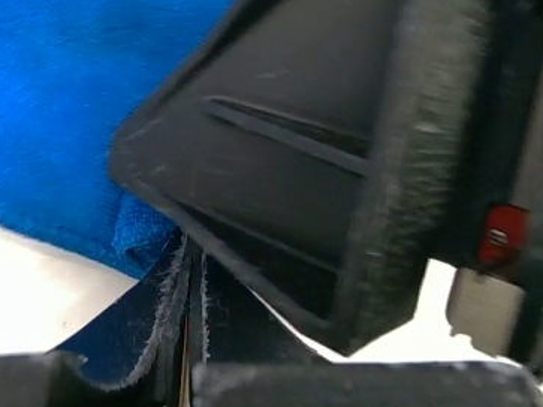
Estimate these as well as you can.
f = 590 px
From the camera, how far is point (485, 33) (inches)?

About 2.9 inches.

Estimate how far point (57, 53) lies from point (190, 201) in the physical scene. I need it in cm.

I get 5.7 centimetres.

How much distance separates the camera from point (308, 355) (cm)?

Point (308, 355) sits about 7.9 centimetres away.

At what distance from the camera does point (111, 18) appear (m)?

It's 0.144 metres away.

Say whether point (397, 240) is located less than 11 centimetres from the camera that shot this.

Yes

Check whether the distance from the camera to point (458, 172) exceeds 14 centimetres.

No

